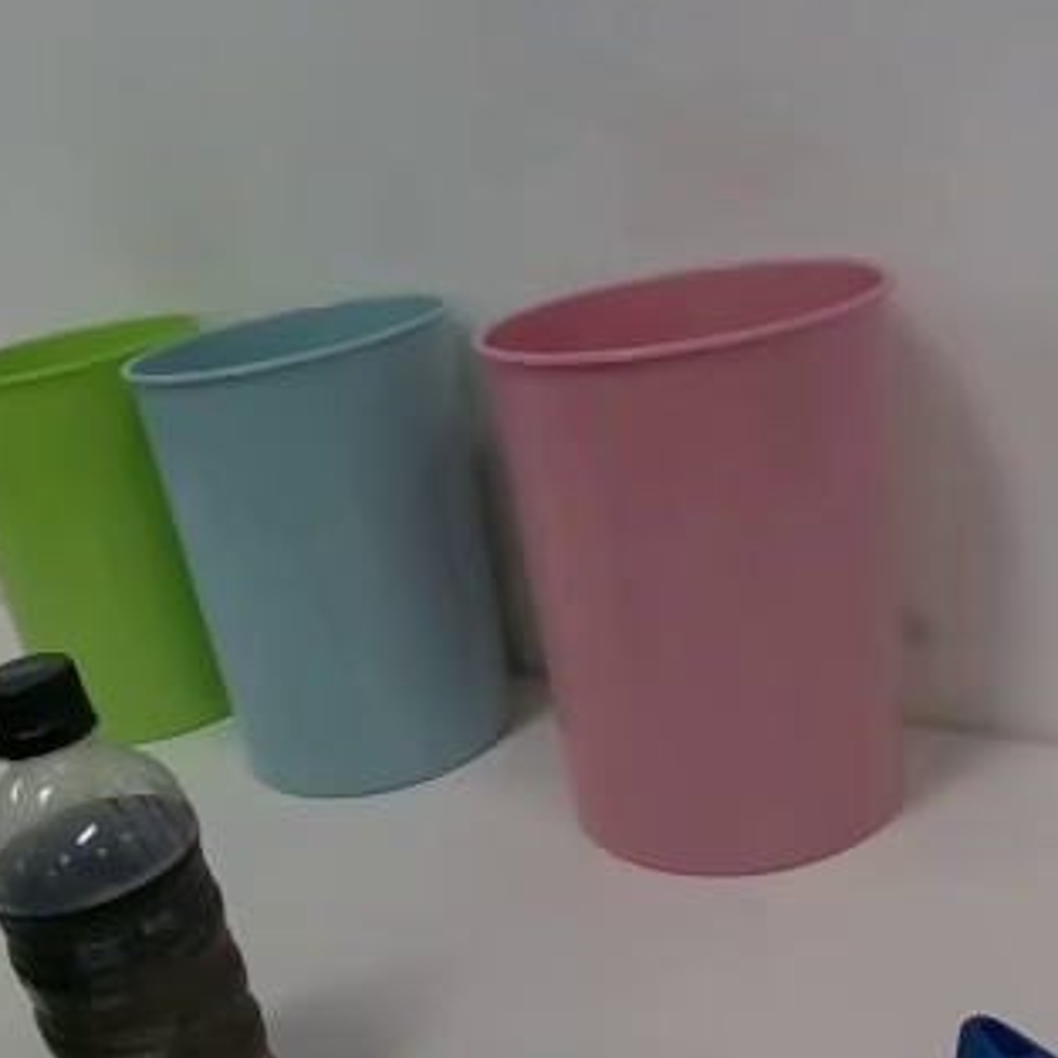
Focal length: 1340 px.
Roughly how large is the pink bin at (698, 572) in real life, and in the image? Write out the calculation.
Real span ≈ 26.5 cm
Edges: (676, 275), (751, 872)
Span in the image = √((751 - 676)² + (872 - 275)²) = 602 px
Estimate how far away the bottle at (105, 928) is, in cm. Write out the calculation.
Real span ≈ 6.6 cm
Edges: (10, 960), (219, 890)
Span in the image = √((219 - 10)² + (960 - 890)²) = 220 px
Distance = focal length × real span / span in the image = 1340 × 6.6 / 220 = 40.2 cm
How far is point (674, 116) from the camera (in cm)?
58.2
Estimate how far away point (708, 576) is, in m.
0.500
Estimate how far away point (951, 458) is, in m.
0.578
